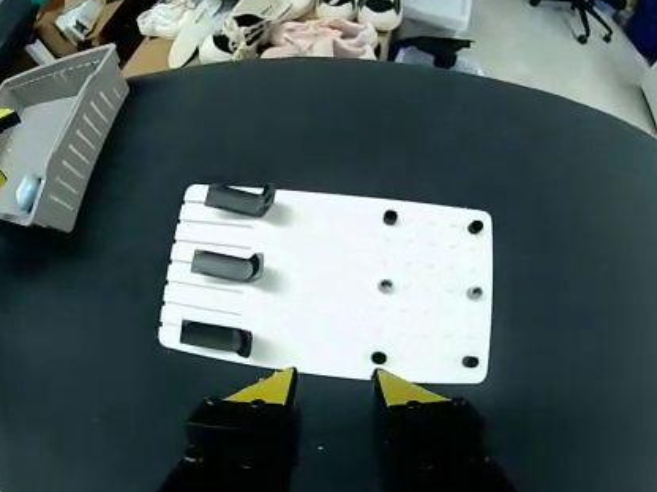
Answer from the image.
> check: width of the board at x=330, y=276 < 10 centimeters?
no
